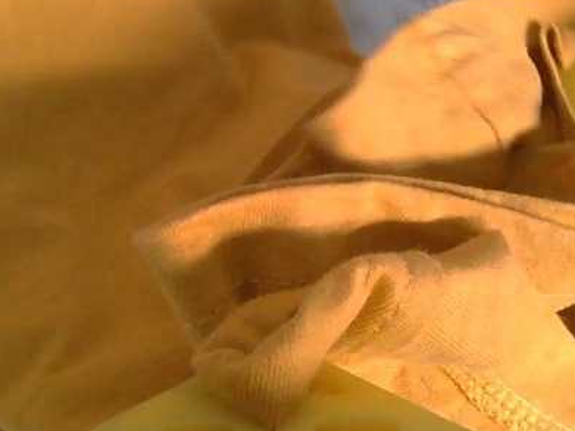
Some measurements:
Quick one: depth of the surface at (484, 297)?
Approximately 3.7 inches.
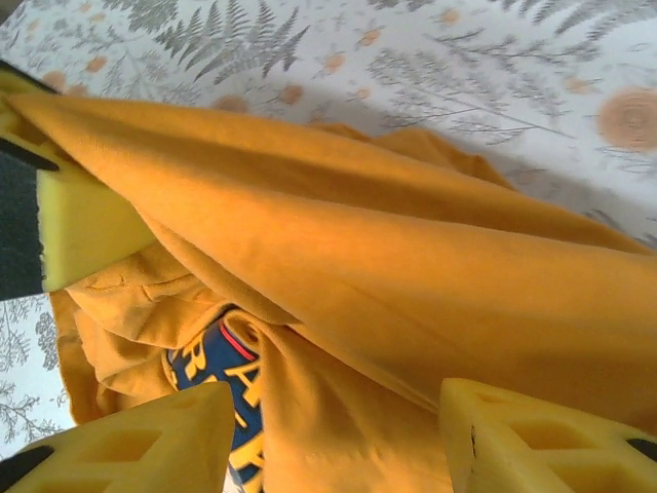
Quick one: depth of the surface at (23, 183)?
Approximately 3.5 inches.
